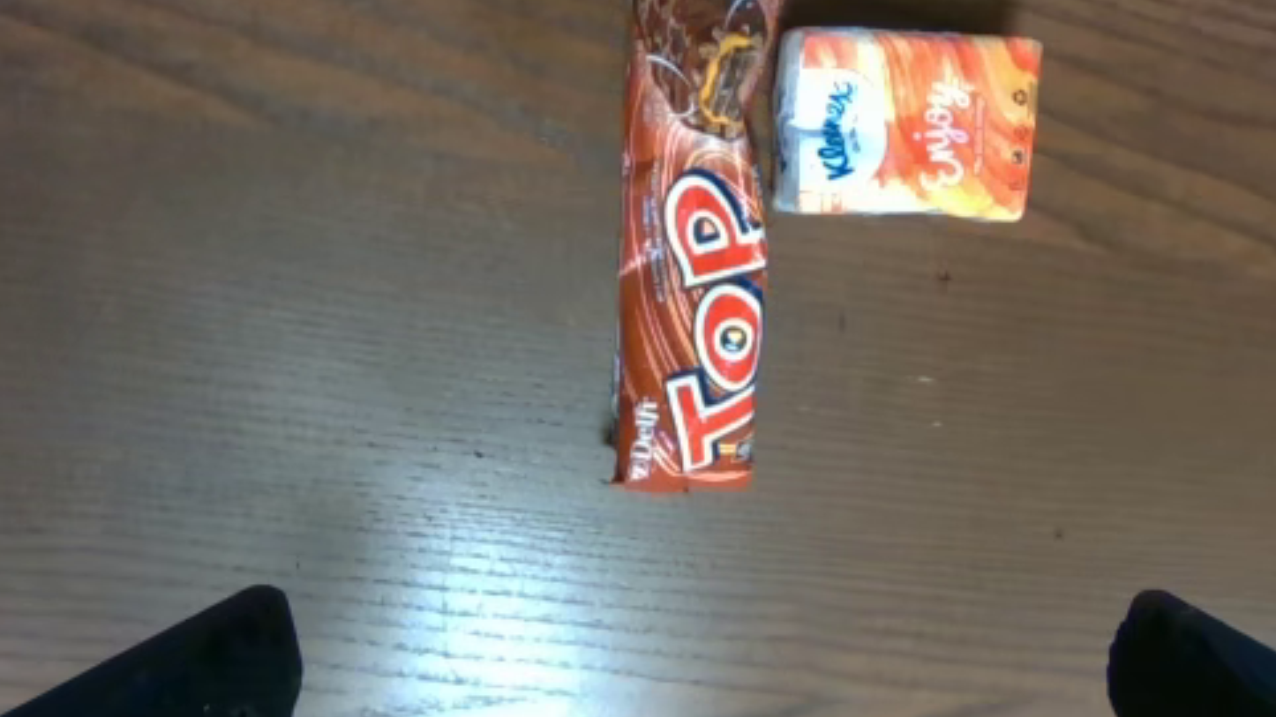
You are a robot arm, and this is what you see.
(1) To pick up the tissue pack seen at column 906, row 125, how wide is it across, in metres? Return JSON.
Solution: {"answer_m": 0.050}
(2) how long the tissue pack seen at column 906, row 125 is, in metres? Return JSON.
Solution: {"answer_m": 0.075}
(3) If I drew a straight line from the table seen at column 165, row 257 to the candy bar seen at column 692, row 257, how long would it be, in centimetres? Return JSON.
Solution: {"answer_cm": 14.9}
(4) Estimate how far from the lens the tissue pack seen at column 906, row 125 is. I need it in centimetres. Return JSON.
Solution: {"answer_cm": 24.1}
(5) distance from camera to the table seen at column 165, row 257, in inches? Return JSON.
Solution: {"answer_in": 9.5}
